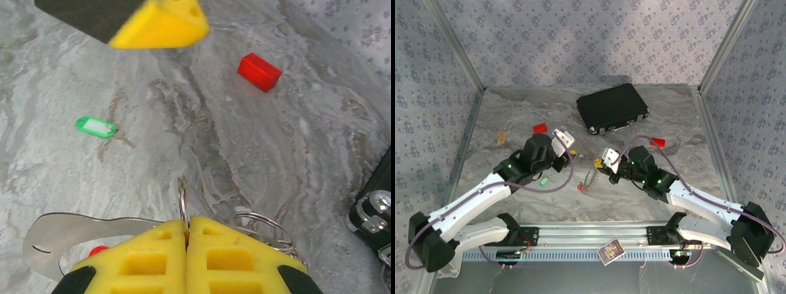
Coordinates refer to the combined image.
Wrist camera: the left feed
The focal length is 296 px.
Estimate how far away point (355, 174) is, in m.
0.375
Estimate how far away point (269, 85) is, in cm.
44.7
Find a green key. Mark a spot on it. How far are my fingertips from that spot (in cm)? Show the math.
Where the fingertips would meet: at (186, 233), depth ≈ 9.3 cm
Green key: at (97, 127), depth ≈ 35.1 cm
Ahead = object depth − fingertip depth = 35.1 − 9.3 = 25.8 cm
Right of the fingertips ≈ -10.3 cm
Down from the fingertips ≈ -2.9 cm
Distance = √(ahead² + right² + down²) = √(25.8² + (-10.3)² + (-2.9)²) = 27.9 cm
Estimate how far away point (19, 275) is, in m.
0.238
